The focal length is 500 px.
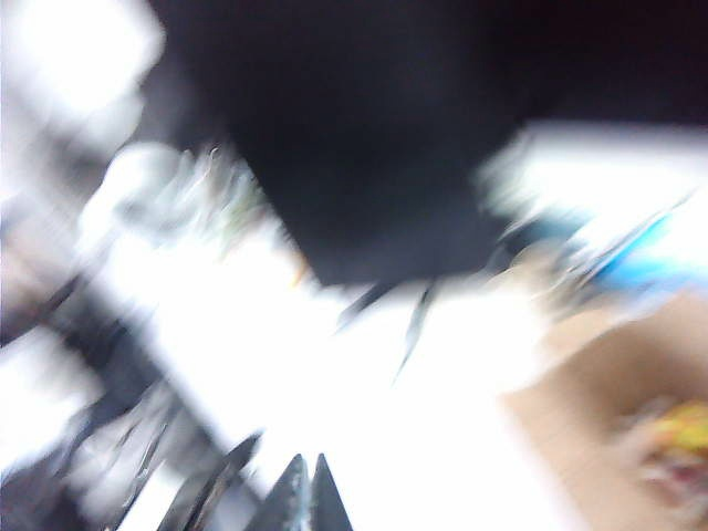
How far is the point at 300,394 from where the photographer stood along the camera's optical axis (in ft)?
2.356

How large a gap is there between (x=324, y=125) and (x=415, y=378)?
353mm

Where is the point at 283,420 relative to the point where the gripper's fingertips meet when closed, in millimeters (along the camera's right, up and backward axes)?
(-95, -176, -590)

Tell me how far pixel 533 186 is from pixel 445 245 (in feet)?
0.507

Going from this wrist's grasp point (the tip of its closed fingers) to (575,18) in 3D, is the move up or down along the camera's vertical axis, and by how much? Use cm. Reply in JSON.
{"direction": "up", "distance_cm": 25.3}

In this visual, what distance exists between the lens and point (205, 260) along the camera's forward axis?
1.255 metres

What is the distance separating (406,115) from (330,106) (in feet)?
0.331

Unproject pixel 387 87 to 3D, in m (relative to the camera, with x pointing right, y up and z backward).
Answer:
(0.033, 0.209, -0.597)

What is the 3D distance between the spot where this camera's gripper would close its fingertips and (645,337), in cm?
41.5

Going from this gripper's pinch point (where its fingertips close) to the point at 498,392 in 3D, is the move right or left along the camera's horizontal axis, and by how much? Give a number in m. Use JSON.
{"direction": "right", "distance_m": 0.127}

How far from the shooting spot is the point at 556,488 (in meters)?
0.346

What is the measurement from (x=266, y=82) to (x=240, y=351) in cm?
44.8

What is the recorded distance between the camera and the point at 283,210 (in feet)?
2.570

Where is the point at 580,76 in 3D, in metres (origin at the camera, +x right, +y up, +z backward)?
(0.204, 0.174, -0.469)

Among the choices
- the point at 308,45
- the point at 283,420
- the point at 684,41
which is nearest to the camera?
the point at 684,41

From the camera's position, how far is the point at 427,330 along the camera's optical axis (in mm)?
731

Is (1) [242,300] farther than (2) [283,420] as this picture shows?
Yes

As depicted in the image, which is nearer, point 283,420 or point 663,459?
point 663,459

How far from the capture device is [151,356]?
0.963 meters

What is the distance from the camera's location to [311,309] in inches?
35.14

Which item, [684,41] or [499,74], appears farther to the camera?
[499,74]

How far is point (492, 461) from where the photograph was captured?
0.521 meters

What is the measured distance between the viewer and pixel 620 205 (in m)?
0.652

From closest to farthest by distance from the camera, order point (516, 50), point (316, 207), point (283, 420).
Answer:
point (516, 50) → point (283, 420) → point (316, 207)

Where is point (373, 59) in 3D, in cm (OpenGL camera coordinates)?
(1.5, 23.7, -58.3)

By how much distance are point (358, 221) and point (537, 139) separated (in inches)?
11.02

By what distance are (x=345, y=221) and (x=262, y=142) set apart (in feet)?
0.538
